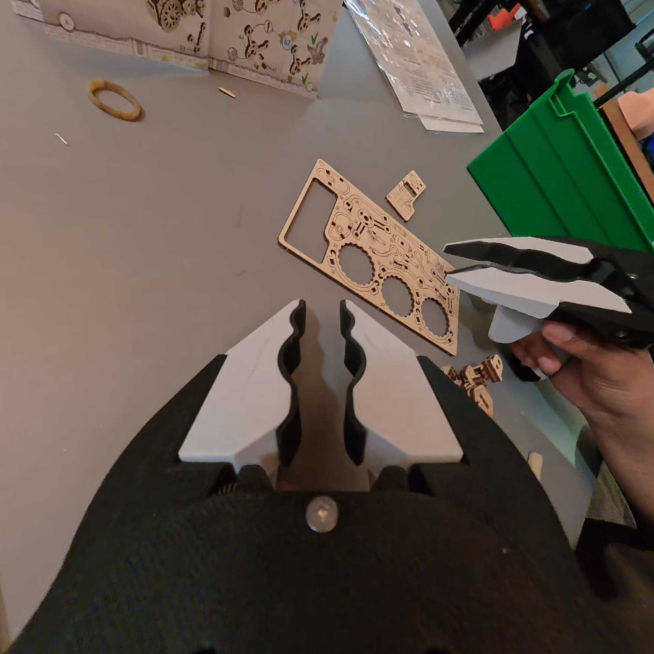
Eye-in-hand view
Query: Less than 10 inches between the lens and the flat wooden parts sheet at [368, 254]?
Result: yes
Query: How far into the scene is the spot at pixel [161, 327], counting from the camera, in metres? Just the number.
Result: 0.122
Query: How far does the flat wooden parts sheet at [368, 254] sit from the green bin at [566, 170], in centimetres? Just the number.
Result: 26.8
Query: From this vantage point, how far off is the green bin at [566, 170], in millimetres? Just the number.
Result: 294
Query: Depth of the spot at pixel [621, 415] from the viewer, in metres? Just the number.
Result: 0.210
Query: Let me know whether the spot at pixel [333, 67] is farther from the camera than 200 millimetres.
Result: yes
